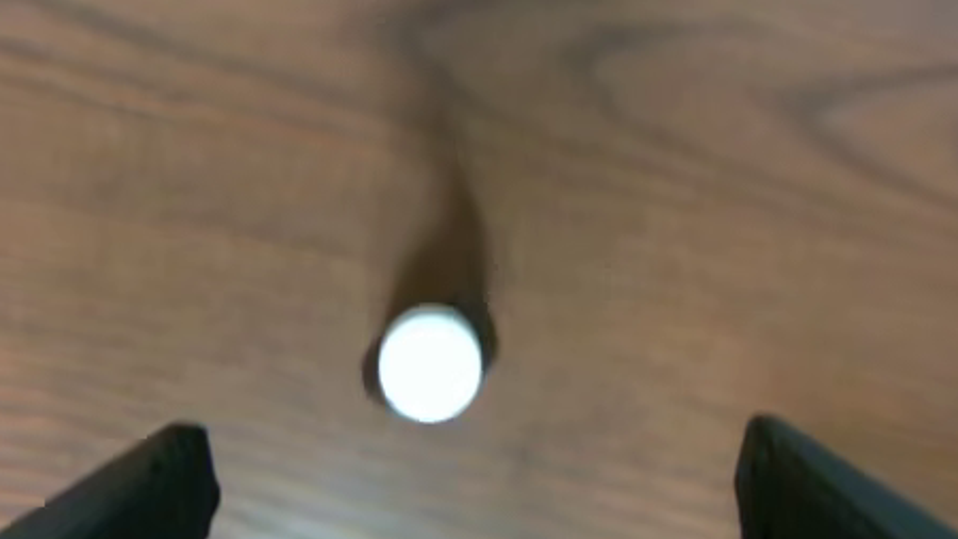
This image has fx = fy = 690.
Along the line the hand is pointing, how far ahead of the fingertips does the white cap lie?
9.1 centimetres.
